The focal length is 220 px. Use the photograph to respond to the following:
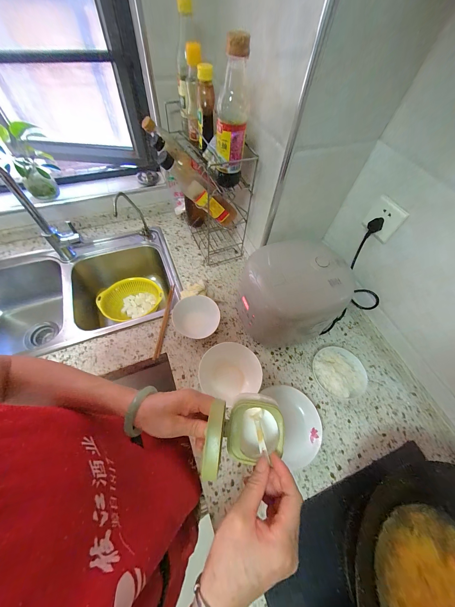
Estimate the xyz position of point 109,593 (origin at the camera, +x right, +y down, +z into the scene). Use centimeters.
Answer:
(-10.1, 25.0, 18.8)

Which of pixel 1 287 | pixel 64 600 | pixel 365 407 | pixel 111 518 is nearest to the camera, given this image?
pixel 64 600

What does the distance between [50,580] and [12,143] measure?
96.1 centimetres

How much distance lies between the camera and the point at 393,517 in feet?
1.302

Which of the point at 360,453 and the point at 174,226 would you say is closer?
the point at 360,453

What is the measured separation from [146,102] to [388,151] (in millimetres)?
841

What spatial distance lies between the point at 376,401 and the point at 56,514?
670mm

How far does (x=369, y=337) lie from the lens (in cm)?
66.8

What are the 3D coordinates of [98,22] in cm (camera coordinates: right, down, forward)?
(-39.4, -85.9, 66.9)

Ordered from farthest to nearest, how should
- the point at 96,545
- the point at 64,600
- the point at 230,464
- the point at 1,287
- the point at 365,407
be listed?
the point at 1,287 → the point at 365,407 → the point at 230,464 → the point at 96,545 → the point at 64,600

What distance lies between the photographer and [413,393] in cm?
58.5

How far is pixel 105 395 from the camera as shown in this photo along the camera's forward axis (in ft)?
0.993

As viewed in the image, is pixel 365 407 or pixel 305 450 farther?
pixel 365 407

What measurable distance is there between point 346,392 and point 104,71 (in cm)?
107.0

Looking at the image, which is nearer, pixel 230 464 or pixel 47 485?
pixel 47 485

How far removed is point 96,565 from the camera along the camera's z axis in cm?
20.0

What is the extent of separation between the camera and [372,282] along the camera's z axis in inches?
24.09

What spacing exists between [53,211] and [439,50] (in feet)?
3.408

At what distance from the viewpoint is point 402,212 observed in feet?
1.619

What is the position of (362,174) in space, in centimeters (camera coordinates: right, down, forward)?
(35.5, -34.0, 57.8)

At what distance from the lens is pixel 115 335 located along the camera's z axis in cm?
62.4

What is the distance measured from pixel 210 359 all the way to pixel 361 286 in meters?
0.478

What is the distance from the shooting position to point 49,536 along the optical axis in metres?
0.178
